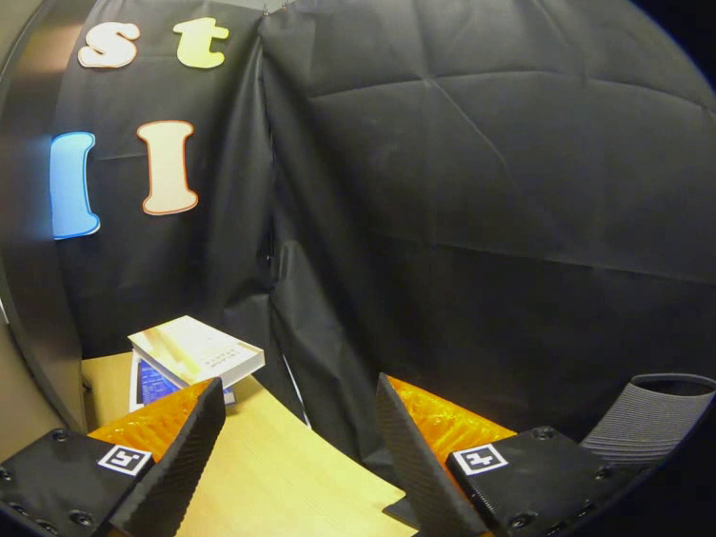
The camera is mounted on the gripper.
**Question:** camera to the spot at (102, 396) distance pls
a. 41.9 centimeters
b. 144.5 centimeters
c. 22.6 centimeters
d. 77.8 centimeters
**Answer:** a. 41.9 centimeters

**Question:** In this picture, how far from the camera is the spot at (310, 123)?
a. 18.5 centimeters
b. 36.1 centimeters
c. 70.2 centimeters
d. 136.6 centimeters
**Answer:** c. 70.2 centimeters

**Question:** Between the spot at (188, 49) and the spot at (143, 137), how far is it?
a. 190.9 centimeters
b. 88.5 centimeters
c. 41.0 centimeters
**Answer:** c. 41.0 centimeters

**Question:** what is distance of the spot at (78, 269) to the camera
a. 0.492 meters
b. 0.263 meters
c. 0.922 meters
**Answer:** a. 0.492 meters

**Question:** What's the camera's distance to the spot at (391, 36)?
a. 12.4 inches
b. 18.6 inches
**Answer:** b. 18.6 inches

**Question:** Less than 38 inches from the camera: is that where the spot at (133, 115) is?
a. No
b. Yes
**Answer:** b. Yes

